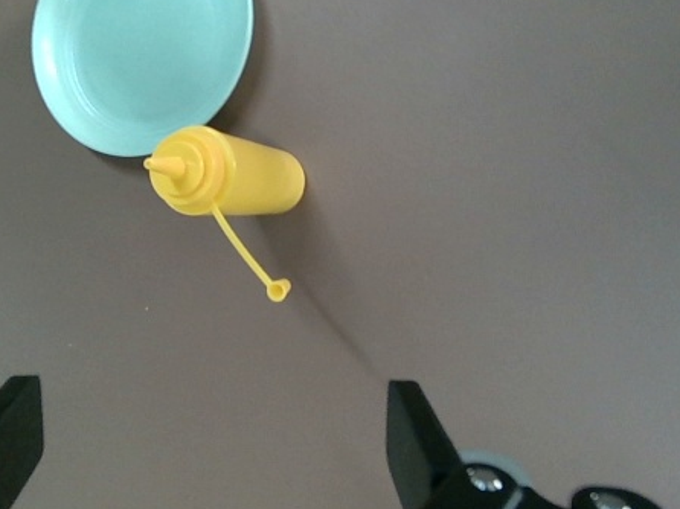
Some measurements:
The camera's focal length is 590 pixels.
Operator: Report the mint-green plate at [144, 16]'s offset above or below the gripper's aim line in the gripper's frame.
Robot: Up: 15.4 centimetres
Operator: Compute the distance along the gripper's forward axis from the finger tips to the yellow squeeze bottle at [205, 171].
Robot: 13.8 centimetres
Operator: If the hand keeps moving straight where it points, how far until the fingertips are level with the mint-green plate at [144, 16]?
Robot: 33.8 centimetres
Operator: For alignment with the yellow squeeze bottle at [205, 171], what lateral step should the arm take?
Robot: Left: 1.4 centimetres
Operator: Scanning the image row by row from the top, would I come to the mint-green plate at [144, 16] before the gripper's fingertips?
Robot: Yes
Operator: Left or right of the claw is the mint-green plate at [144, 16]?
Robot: Left
